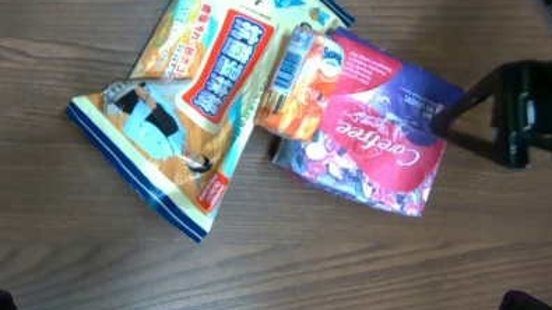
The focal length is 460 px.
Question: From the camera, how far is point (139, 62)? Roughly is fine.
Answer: I'd estimate 14 inches.

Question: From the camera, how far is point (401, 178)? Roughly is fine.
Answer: I'd estimate 15 inches.

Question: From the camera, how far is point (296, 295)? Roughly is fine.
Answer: I'd estimate 17 inches.

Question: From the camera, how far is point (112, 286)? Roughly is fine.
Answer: I'd estimate 15 inches.

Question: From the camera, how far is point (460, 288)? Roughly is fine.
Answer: I'd estimate 19 inches.

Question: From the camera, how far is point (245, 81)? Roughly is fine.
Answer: I'd estimate 13 inches.

